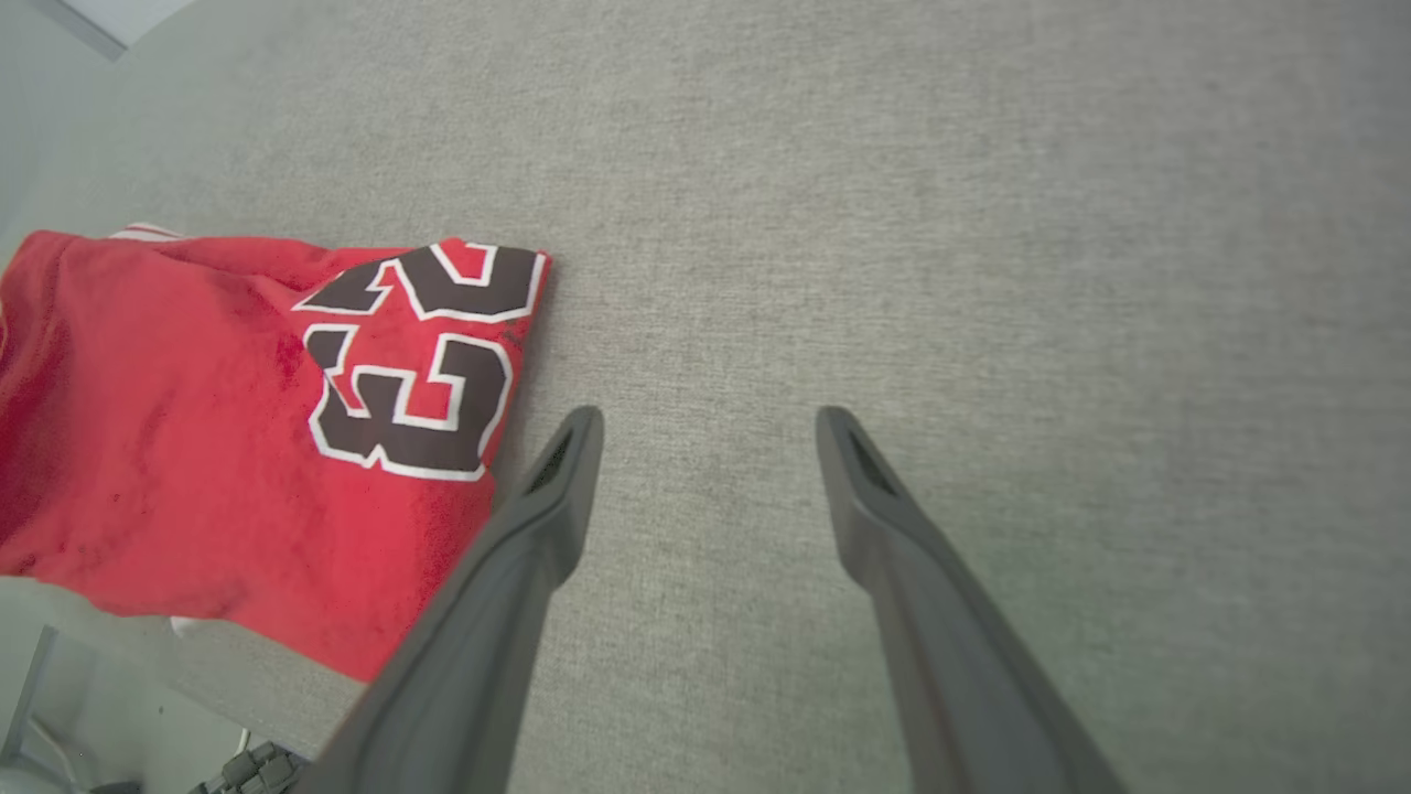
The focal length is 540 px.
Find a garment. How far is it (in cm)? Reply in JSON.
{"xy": [257, 384], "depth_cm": 17.5}
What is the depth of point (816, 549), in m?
0.139
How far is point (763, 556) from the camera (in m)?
0.143
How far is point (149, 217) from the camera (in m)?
0.288
